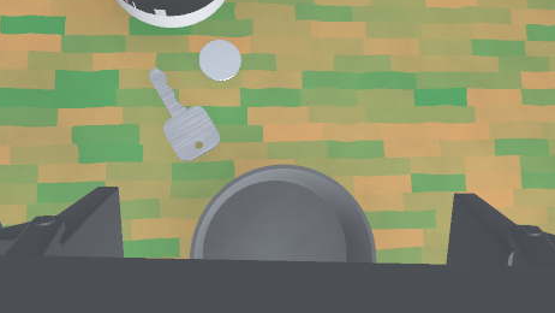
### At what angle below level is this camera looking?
80°

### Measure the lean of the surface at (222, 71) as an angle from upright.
89°

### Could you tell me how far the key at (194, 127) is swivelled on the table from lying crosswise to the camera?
59°

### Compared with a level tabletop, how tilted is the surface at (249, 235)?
0°

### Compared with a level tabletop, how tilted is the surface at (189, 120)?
0°

